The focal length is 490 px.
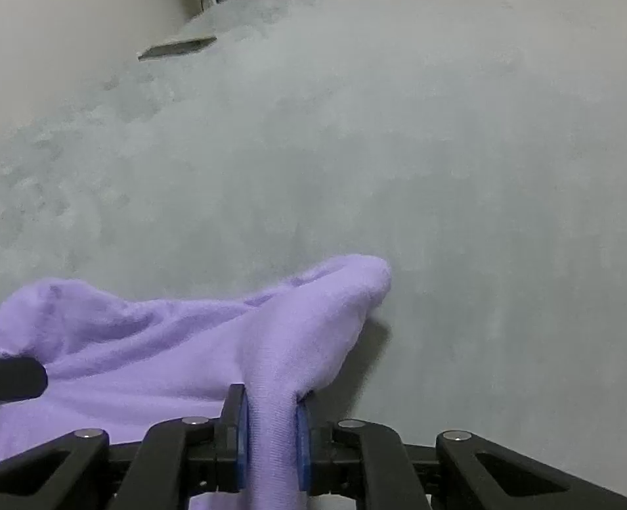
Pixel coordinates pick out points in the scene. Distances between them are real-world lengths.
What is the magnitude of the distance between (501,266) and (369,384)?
101mm

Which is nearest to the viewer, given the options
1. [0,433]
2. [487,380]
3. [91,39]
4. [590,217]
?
[0,433]

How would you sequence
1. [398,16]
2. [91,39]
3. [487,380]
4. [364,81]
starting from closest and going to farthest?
[487,380] < [364,81] < [398,16] < [91,39]

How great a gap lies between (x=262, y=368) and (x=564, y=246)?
19.6 cm

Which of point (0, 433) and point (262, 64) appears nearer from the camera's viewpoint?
point (0, 433)

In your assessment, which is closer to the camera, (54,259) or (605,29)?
(54,259)

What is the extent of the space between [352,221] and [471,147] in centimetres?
13.0

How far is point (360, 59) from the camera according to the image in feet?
2.032

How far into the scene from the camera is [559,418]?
6.70 inches

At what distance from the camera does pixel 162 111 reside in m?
0.590

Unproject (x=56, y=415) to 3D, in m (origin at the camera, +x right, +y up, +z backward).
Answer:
(-0.100, -0.062, -0.163)

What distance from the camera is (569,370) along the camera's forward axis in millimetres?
187

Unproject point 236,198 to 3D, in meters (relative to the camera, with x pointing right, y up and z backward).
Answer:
(-0.057, 0.043, -0.359)

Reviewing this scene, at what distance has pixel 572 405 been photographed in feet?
0.569

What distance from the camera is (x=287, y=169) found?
380mm

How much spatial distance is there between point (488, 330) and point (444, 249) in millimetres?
65

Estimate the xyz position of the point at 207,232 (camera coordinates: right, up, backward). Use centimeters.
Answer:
(-7.2, 1.5, -32.7)

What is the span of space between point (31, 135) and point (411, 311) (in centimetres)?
66.4

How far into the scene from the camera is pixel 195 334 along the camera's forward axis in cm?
18.7

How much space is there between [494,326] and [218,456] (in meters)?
0.166

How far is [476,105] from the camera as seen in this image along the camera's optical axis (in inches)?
16.83

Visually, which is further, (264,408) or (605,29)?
(605,29)

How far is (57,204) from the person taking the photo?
422 millimetres
